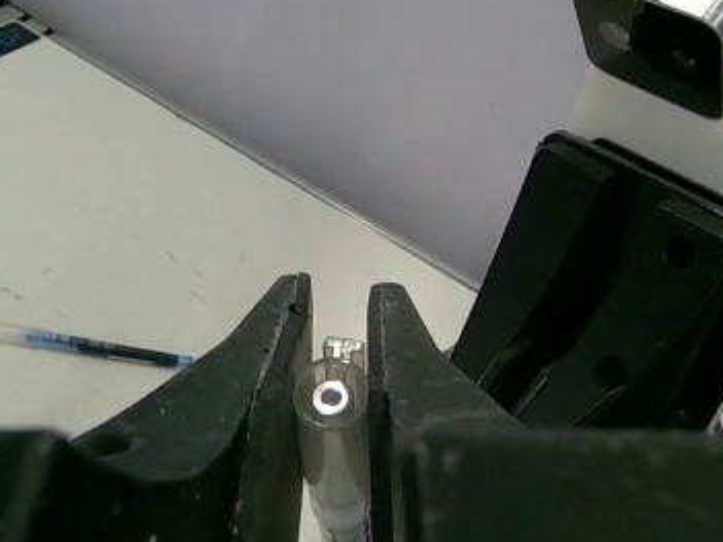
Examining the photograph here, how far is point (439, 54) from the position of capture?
2.365 feet

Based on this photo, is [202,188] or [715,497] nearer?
[715,497]

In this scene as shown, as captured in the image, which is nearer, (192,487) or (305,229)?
(192,487)

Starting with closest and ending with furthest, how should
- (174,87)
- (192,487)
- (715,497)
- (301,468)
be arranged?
(715,497) < (192,487) < (301,468) < (174,87)

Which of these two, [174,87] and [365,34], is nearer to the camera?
[365,34]

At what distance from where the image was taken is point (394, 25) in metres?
0.721

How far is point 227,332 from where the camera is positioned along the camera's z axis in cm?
60.7

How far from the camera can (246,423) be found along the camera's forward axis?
0.086m

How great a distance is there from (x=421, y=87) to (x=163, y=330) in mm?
331

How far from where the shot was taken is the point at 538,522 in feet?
0.107

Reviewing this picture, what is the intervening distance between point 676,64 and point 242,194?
0.566 m

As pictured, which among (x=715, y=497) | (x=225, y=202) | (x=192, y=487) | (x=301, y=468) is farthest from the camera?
(x=225, y=202)

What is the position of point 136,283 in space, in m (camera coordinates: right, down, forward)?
(-0.167, 0.008, 0.605)

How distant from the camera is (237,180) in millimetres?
731

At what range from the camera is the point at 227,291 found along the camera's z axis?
2.083 feet

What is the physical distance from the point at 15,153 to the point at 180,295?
184mm

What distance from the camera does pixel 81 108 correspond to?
0.713 meters

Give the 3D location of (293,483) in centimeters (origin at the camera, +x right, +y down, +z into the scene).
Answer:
(-0.9, 2.9, 11.5)

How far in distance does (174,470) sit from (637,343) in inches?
5.76

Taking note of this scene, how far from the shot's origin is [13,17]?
77.7 cm

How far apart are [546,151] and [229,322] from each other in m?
0.436

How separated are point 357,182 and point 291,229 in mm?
134

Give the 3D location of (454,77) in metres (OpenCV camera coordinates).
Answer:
(0.085, -0.177, 0.727)
